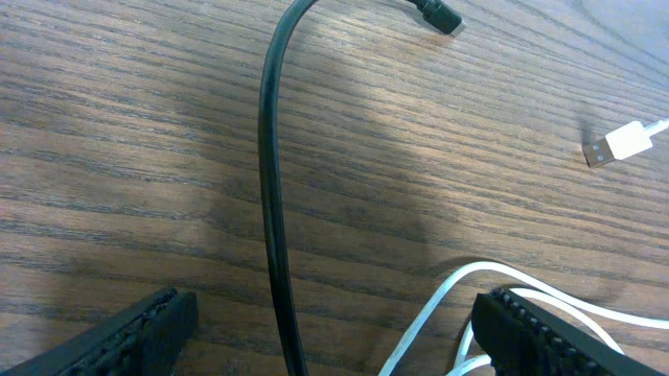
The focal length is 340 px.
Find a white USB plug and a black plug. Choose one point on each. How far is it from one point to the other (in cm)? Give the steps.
White USB plug: at (625, 141), depth: about 16.9 cm
Black plug: at (444, 19), depth: about 17.2 cm
Difference in the image plane: about 11.0 cm
Depth difference = 17.2 - 16.9 = 0.3 cm
Straight-line distance = sqrt(difference in the image plane^2 + depth difference^2) = sqrt(11.0^2 + 0.3^2) = 11.0 cm
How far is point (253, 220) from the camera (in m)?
0.118
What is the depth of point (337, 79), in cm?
14.9
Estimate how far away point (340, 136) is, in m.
0.140
